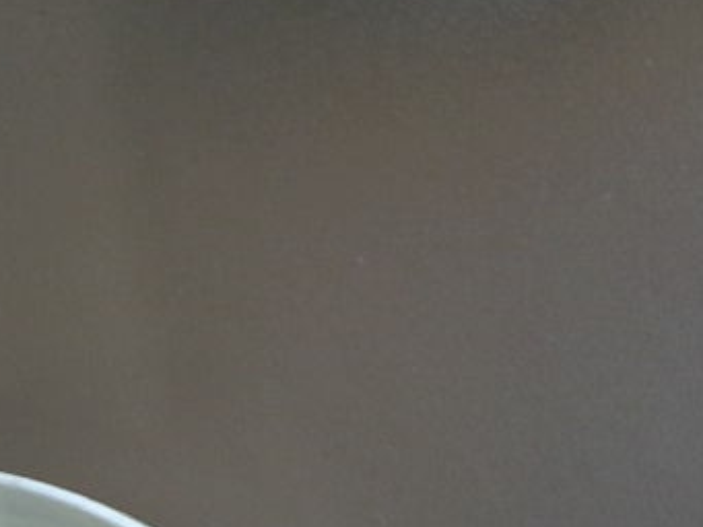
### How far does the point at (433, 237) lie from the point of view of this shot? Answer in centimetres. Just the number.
18.5

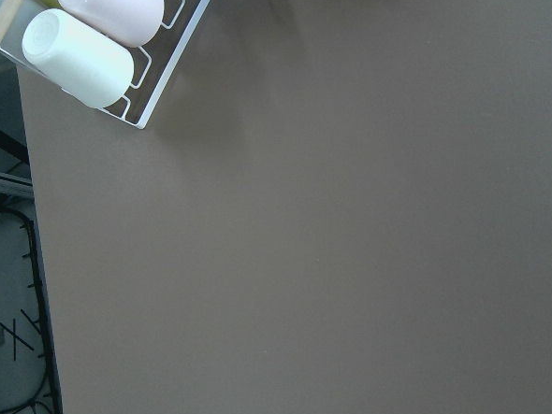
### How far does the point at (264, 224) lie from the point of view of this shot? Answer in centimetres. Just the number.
48.6

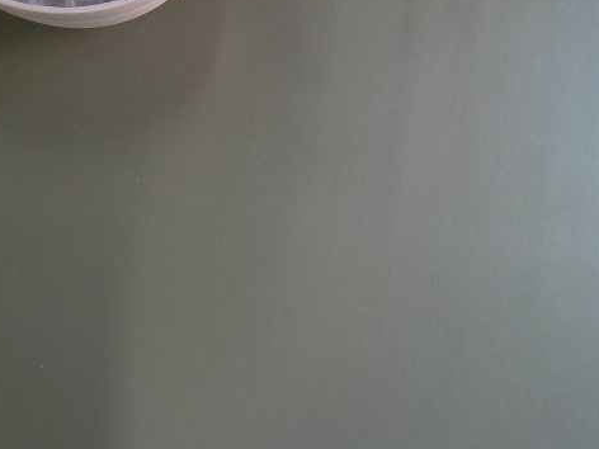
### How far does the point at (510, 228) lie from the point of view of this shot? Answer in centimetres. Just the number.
43.7

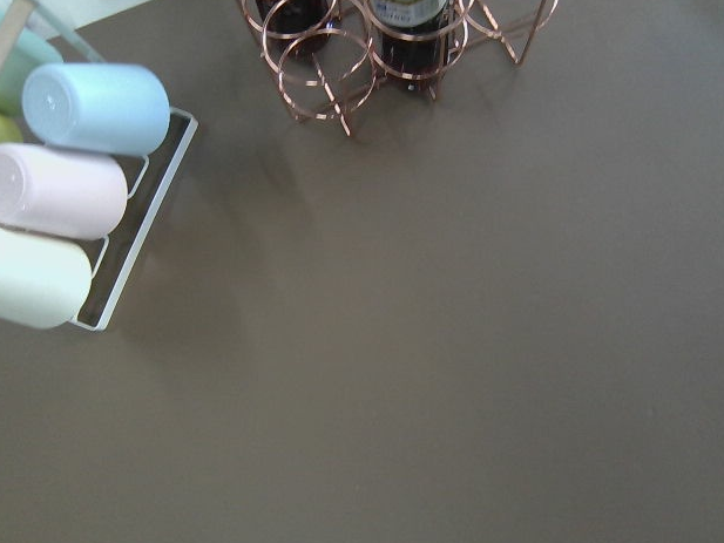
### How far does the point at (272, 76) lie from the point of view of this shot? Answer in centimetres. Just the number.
53.3

